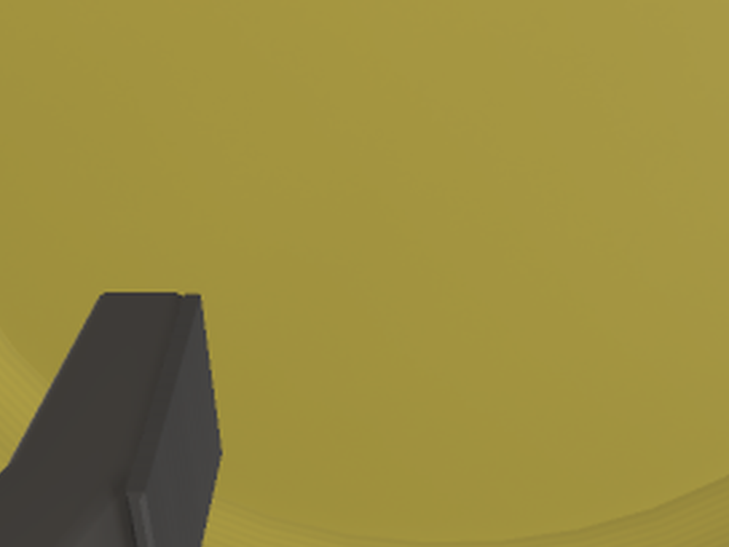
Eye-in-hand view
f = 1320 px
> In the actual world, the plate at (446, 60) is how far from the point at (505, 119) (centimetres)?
about 1.0 centimetres
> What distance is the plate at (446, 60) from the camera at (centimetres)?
about 14.9 centimetres
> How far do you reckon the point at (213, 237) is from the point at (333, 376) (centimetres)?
about 2.6 centimetres
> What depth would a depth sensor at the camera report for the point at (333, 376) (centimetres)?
about 17.7 centimetres
